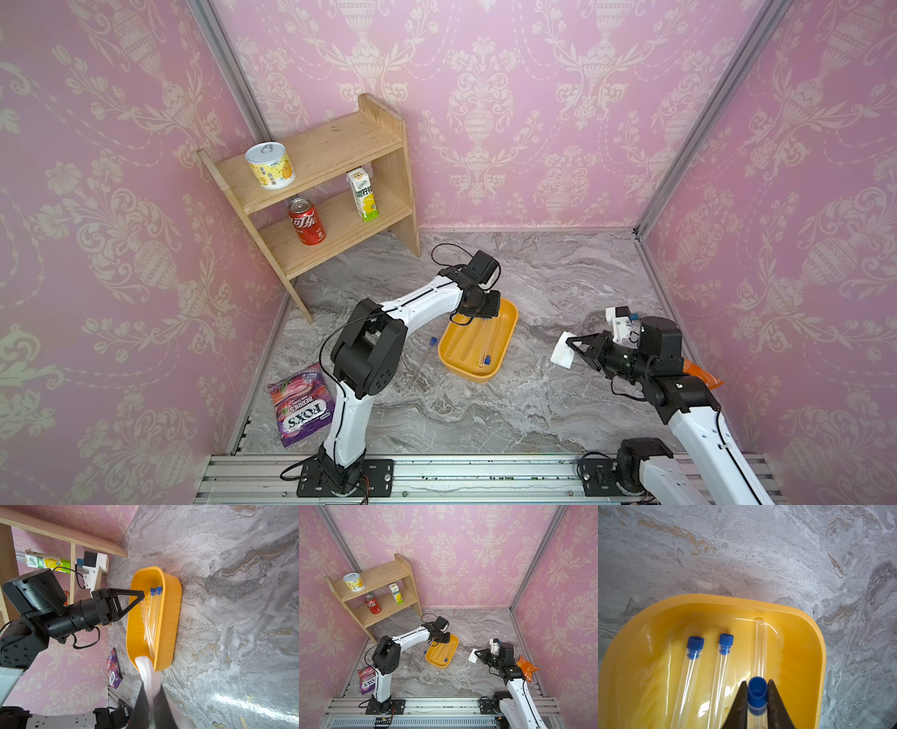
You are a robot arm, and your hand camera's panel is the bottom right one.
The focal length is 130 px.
**Question:** Which of these is closer to the viewer: the point at (x=678, y=665) or the point at (x=758, y=633)?
**Answer:** the point at (x=678, y=665)

**Question:** does the point at (x=847, y=567) exceed 14cm in distance from the camera
Answer yes or no.
**Answer:** yes

**Question:** What depth does the camera see the point at (x=698, y=698) at (centimetres)?
**Answer:** ~14.7cm

**Question:** distance camera the point at (x=640, y=621)
Use centimetres.
**Answer:** ~7.5cm

**Question:** More than 30cm between the camera and the point at (x=711, y=629)? Answer yes or no.
**Answer:** no

**Question:** Please report the distance between the lens and the point at (x=664, y=545). Use centimetres.
**Answer:** ~13.2cm

